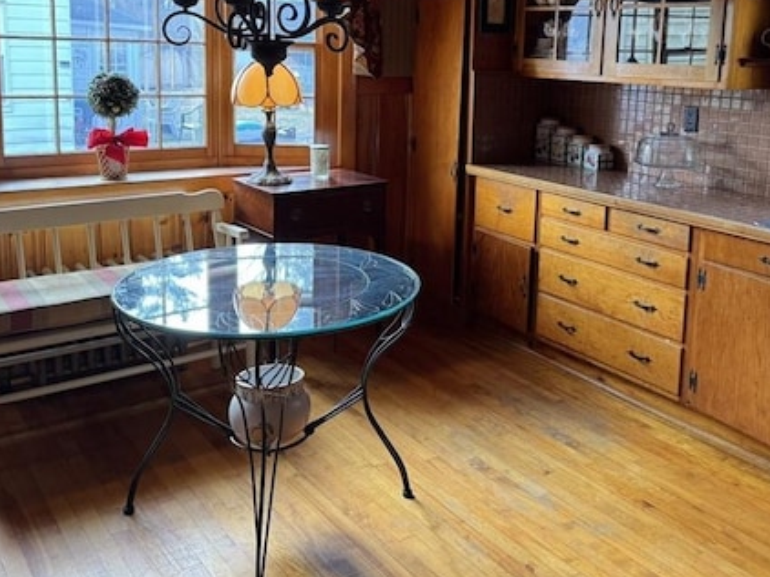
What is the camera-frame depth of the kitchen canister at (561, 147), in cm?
407.8
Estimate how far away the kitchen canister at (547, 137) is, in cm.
418.0
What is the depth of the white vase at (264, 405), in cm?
236.9
